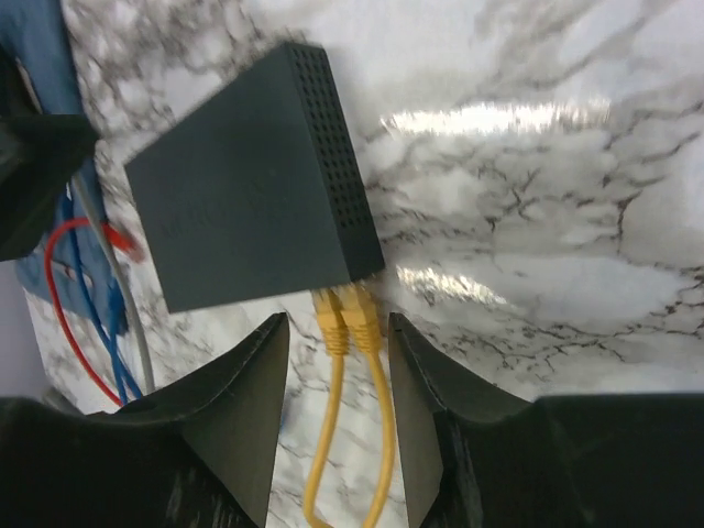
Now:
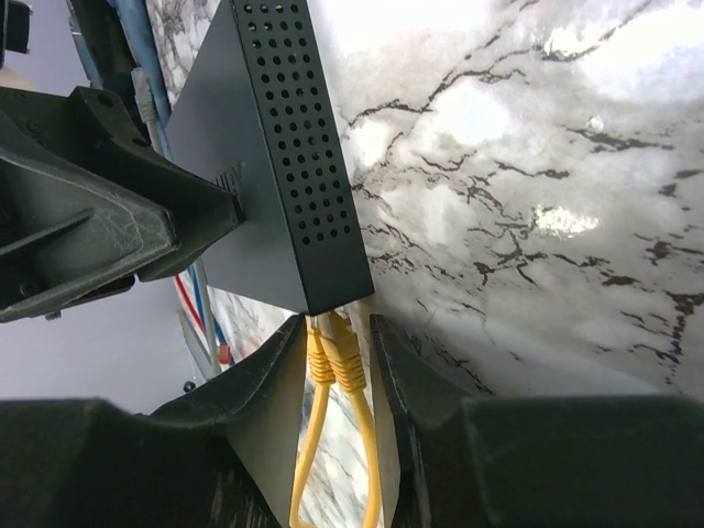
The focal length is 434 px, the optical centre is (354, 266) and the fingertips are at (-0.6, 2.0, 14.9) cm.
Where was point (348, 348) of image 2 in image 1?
[369, 314]
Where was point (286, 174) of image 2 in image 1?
[327, 173]
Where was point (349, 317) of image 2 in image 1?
[365, 290]
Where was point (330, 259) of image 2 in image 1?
[357, 239]
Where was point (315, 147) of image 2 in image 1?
[341, 156]
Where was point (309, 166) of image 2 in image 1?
[340, 169]
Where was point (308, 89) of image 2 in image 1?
[334, 115]
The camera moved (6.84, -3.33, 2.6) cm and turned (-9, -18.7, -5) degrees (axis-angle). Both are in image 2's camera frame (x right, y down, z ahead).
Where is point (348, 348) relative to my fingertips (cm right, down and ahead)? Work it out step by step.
In image 1: (369, 314)
Lens distortion: small
With the camera's turn undone = (369, 314) rotated by (9, 18.7, 5) degrees = (516, 254)
Shift in x = 516 - 348 = 168 px
Pixels from centre = 516 - 354 = 162 px
Depth = (focal length * move right - pixels from centre * move ahead) / shift = (434 * 6.84 - 162 * 2.6) / 168 = (2968.56 - 421.2) / 168 = 2547.36 / 168 = 15.2 cm
Right of the camera = (x - centre x) * depth / focal length = (348 - 354) * 15.2 / 434 = -0.2 cm
Down from the camera = (y - centre y) * depth / focal length = (348 - 266) * 15.2 / 434 = 2.9 cm
Offset = (right, down, depth) - fingertips = (-0.2, 2.9, 15.2) - (-0.6, 2.0, 14.9) = (0.4, 0.9, 0.3) cm
If I closed now, would that point be between the fingertips? yes
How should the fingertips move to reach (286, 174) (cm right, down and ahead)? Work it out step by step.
In image 1: (327, 173)
Lens distortion: small
With the camera's turn undone = (327, 173) rotated by (9, 18.7, 5) degrees = (486, 97)
Shift in x = 486 - 286 = 200 px
Pixels from centre = 486 - 354 = 132 px
Depth = (focal length * move right - pixels from centre * move ahead) / shift = (434 * 6.84 - 132 * 2.6) / 200 = (2968.56 - 343.2) / 200 = 2625.36 / 200 = 13.1 cm
Right of the camera = (x - centre x) * depth / focal length = (286 - 354) * 13.1 / 434 = -2.1 cm
Down from the camera = (y - centre y) * depth / focal length = (174 - 266) * 13.1 / 434 = -2.8 cm
Offset = (right, down, depth) - fingertips = (-2.1, -2.8, 13.1) - (-0.6, 2.0, 14.9) = (-1.5, -4.8, -1.8) cm
If I closed now, would that point be between the fingertips? no
